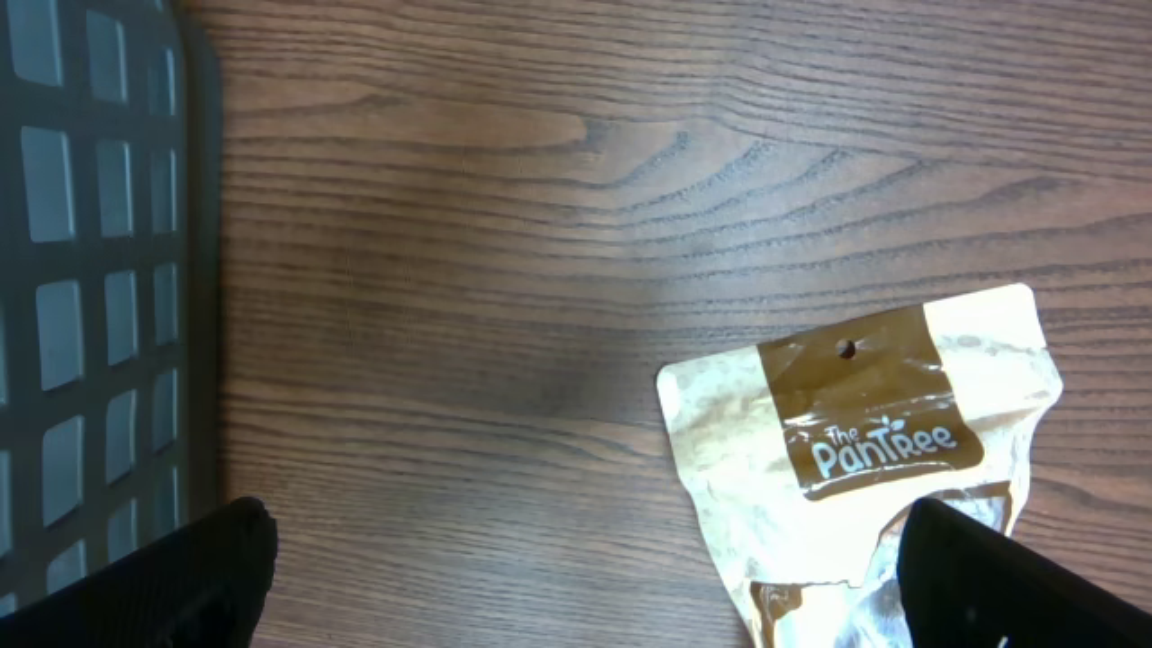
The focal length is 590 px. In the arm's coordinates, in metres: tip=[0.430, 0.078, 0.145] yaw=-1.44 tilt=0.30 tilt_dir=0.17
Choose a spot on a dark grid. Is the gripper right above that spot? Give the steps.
Dark grid: at (58, 108)
Spot straight below the gripper: (580, 348)
Error right in the image ≈ -0.124 m
Error up in the image ≈ 0.077 m
Image right, in the arm's axes = (cos(yaw), sin(yaw)) = (cos(-1.44), sin(-1.44)) = (0.130, -0.991)
Image up, in the arm's axes = (-sin(yaw), cos(yaw)) = (0.991, 0.130)
Move = error right × image right + error up × image up = -0.124 × (0.130, -0.991) + 0.077 × (0.991, 0.130) = (0.060, 0.133) m
Goal = tip + move = (0.430, 0.078) + (0.060, 0.133) = (0.490, 0.211) m
Length of the move = √(0.060² + 0.133²) = 0.146 m
Lined up (within 0.02 m)? 0.146 ≥ 0.02, so no
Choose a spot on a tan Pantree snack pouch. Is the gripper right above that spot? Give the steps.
Tan Pantree snack pouch: at (846, 420)
Spot straight below the gripper: (580, 348)
Error right in the image ≈ 0.115 m
Error up in the image ≈ -0.030 m
Image right, in the arm's axes = (cos(yaw), sin(yaw)) = (cos(-1.44), sin(-1.44)) = (0.130, -0.991)
Image up, in the arm's axes = (-sin(yaw), cos(yaw)) = (0.991, 0.130)
Move = error right × image right + error up × image up = 0.115 × (0.130, -0.991) + (-0.030) × (0.991, 0.130) = (-0.015, -0.118) m
Goal = tip + move = (0.430, 0.078) + (-0.015, -0.118) = (0.415, -0.040) m
Length of the move = √((-0.015)² + (-0.118)²) = 0.119 m
Lined up (within 0.02 m)? 0.119 ≥ 0.02, so no
